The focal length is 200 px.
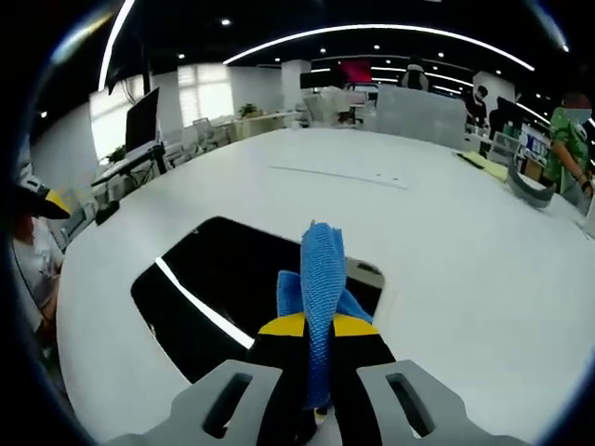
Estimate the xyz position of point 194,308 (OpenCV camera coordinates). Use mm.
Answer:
(-95, 68, 134)

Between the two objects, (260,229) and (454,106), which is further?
(454,106)

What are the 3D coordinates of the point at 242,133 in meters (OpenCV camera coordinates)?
(-1.284, -1.843, 3.365)

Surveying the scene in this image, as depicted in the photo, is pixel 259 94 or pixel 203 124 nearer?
pixel 203 124

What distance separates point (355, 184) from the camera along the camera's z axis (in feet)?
1.037

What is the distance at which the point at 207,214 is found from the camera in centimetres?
27.1

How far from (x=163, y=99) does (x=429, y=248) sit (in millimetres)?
5261

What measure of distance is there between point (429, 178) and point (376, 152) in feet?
0.629

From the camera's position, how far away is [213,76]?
3573 millimetres

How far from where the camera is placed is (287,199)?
288mm

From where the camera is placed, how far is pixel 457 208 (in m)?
0.241

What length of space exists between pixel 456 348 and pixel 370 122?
9.007 ft

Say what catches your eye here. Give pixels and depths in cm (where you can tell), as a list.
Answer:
- mirror (219, 289)
- blue cloth (322, 278): 10.8 cm

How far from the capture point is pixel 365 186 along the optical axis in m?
0.308

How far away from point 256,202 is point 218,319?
19.4 centimetres

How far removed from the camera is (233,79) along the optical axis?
160.13 inches

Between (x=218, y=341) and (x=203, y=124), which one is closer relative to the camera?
(x=218, y=341)

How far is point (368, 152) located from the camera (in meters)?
0.483
